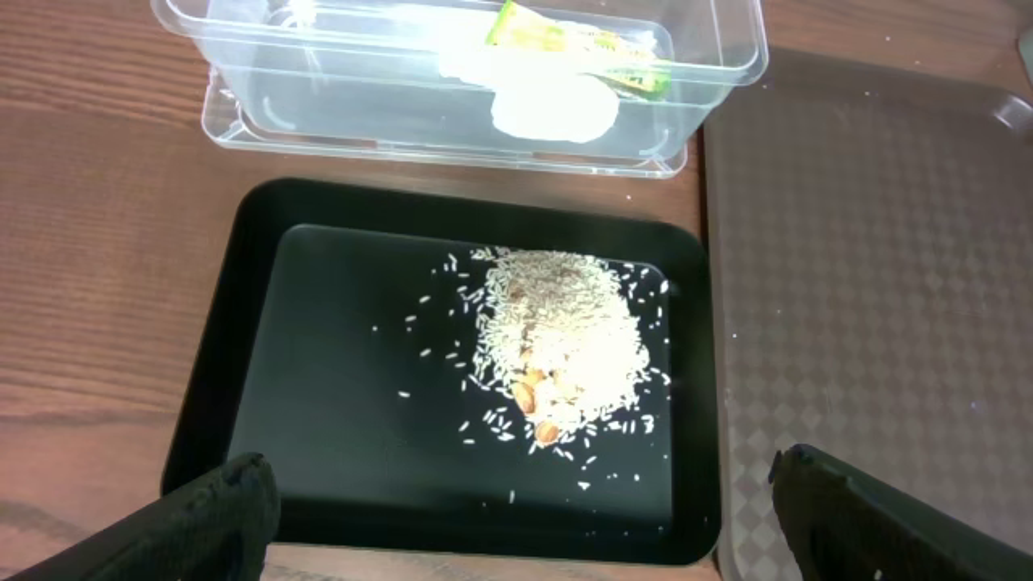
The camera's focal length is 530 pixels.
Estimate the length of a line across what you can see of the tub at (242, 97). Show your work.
True span ≈ 33.2 cm
Edge pixels: (207, 88), (731, 88)
Apparent span = 731 - 207 = 524 px
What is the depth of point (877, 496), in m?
0.071
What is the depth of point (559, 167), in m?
0.362
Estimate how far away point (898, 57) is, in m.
0.444
